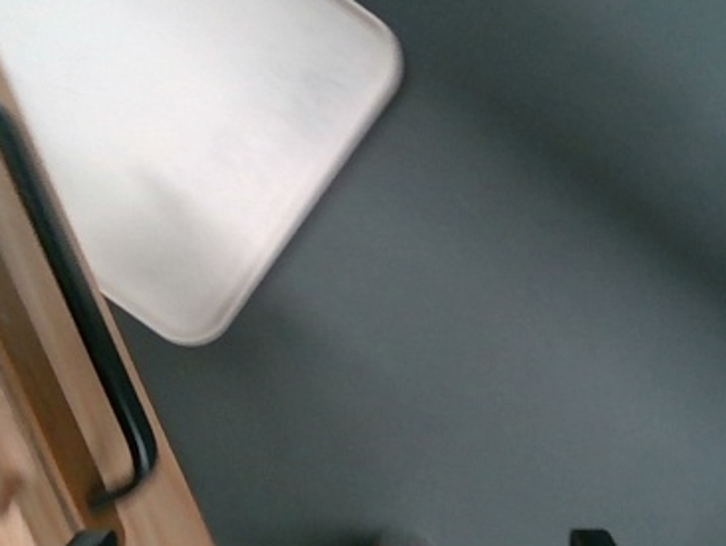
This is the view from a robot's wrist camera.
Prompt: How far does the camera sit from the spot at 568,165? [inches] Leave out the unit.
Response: 21.1

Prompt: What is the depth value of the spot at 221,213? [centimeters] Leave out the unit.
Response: 55.3

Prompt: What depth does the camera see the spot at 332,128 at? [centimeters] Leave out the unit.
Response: 54.3

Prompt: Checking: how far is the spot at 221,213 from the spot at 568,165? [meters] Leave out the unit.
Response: 0.249

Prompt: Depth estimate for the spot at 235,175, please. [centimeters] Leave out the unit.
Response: 55.0

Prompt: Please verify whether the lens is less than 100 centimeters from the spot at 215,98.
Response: Yes

